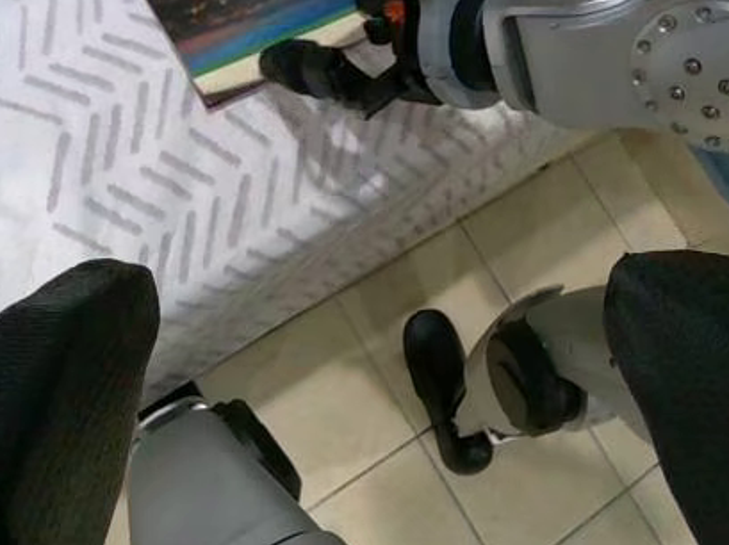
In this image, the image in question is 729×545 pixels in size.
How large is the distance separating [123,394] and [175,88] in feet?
1.03

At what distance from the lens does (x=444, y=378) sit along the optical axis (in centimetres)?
82.7

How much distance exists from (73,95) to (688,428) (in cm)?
35.0

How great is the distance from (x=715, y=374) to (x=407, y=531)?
0.80 metres

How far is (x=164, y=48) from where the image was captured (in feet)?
1.23

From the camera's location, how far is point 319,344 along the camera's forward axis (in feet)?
2.73

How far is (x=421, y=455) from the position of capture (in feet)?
2.76

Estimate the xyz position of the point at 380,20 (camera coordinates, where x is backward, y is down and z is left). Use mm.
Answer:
(-323, -116, -7)

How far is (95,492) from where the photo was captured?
7.9 centimetres

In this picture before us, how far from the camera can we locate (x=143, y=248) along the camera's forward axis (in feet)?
1.21

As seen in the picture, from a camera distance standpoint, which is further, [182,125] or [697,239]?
[697,239]

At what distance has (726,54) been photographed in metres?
0.21

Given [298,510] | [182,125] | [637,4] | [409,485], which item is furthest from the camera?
[409,485]

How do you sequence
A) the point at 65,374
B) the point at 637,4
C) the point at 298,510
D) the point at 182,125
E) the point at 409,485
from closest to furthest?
the point at 65,374
the point at 637,4
the point at 298,510
the point at 182,125
the point at 409,485

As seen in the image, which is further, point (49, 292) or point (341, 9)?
point (341, 9)

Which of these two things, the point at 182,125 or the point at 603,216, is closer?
the point at 182,125

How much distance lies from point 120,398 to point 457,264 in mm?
807

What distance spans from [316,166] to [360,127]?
0.04 meters

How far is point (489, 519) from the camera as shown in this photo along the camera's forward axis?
85.2 centimetres

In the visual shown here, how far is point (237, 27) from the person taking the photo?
1.264 ft

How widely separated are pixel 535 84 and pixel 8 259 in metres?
0.26

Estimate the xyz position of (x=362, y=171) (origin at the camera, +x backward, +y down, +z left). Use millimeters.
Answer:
(-410, -58, 1)

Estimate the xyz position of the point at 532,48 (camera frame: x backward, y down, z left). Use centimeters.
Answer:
(-27.0, -8.5, -6.4)
